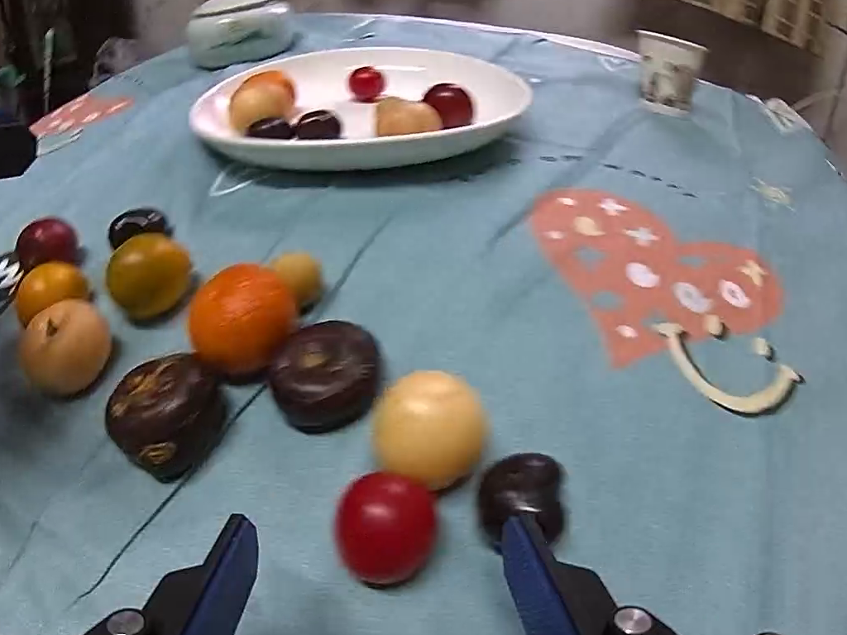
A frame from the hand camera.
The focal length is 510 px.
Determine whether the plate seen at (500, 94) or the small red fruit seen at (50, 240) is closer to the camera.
Going with the small red fruit.
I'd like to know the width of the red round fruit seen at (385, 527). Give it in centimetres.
About 2.8 centimetres, judging by the image.
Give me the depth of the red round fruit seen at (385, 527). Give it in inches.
Around 5.2 inches.
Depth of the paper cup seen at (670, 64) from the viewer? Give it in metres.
I'd estimate 0.349 metres.
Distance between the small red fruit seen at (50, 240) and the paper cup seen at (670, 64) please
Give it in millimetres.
Around 525 millimetres.
